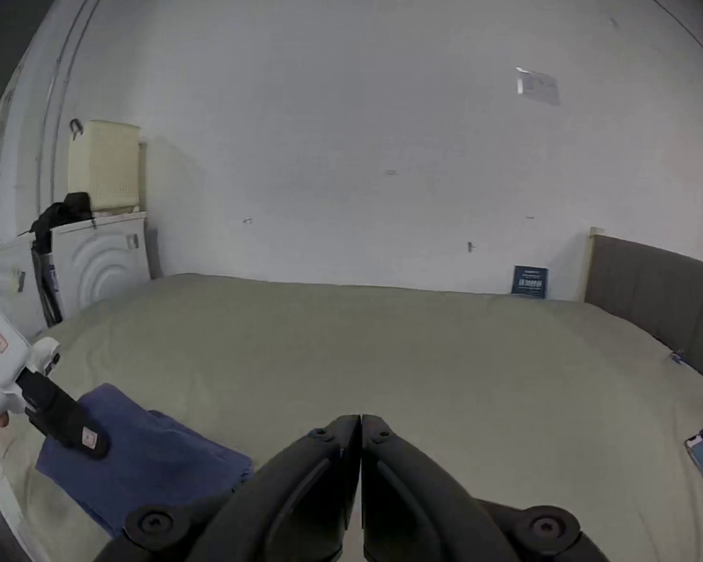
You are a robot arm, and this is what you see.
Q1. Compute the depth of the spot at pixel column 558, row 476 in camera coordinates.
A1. 213 millimetres

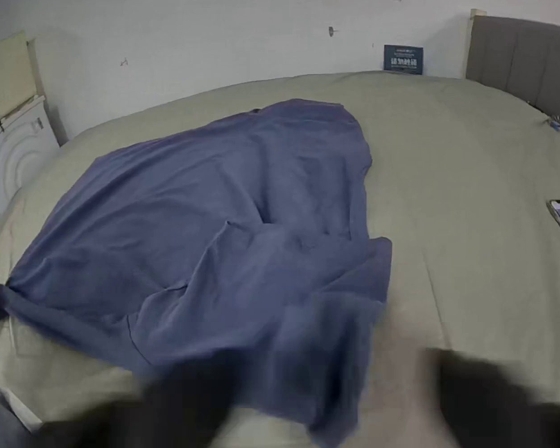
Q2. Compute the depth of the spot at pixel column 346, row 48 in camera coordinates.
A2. 862 millimetres

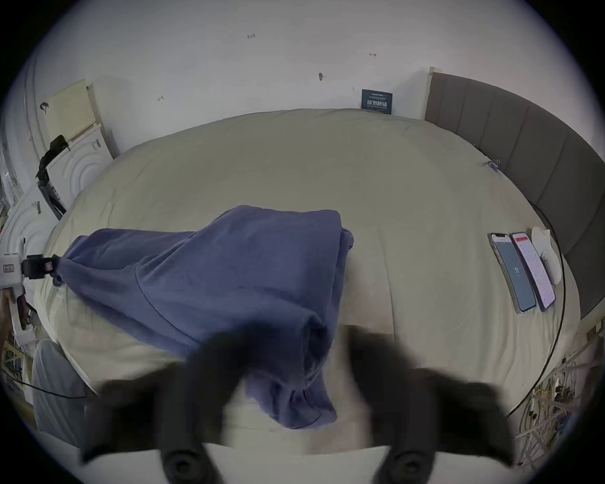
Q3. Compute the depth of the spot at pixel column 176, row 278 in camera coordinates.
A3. 196 millimetres

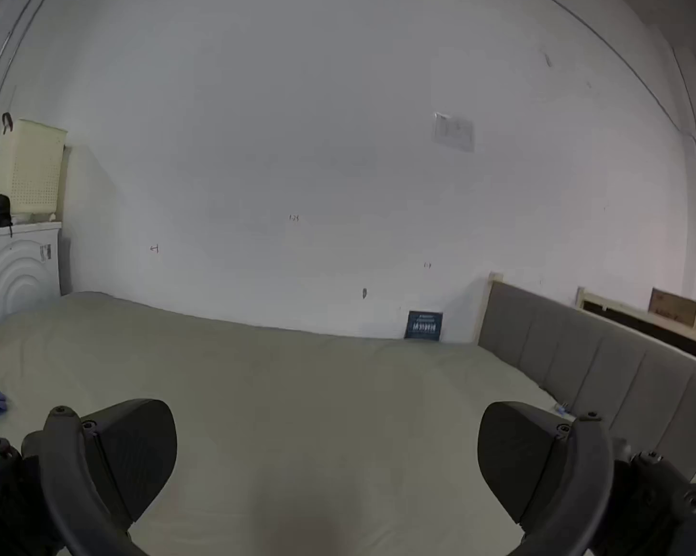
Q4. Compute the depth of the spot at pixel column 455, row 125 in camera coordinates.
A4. 1078 millimetres

